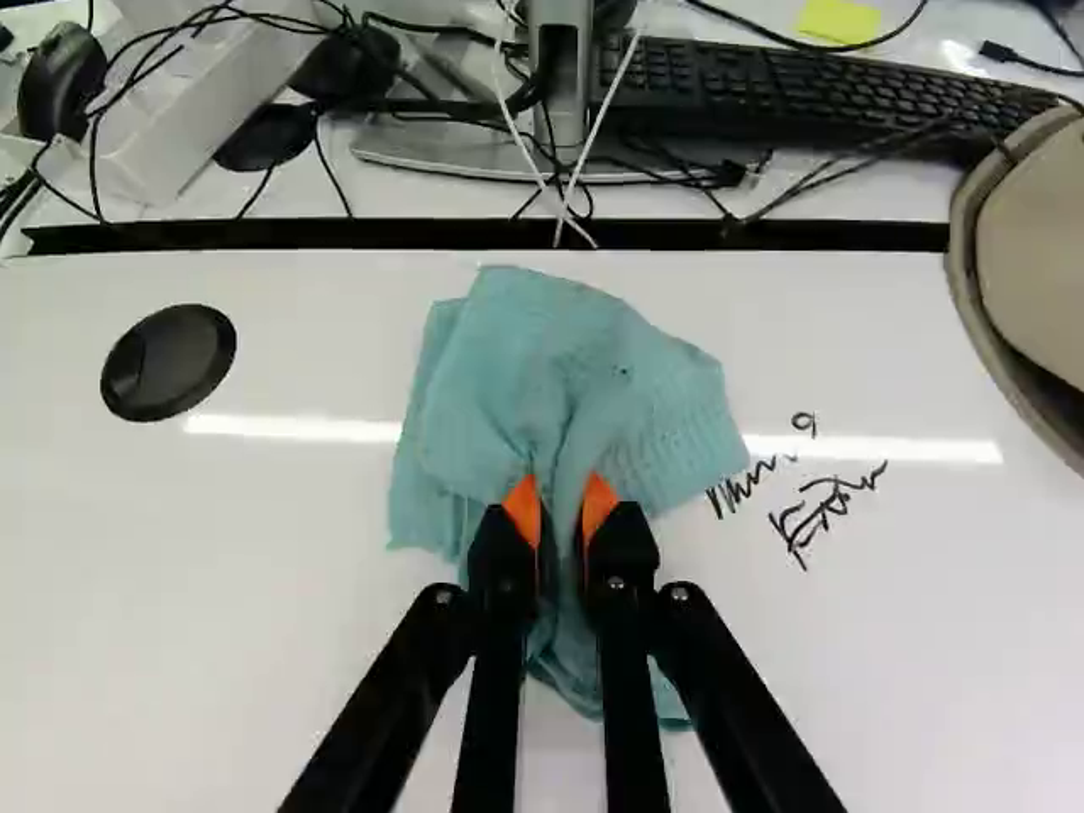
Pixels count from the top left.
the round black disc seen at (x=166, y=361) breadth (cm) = 9
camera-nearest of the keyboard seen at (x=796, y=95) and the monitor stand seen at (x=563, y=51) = monitor stand
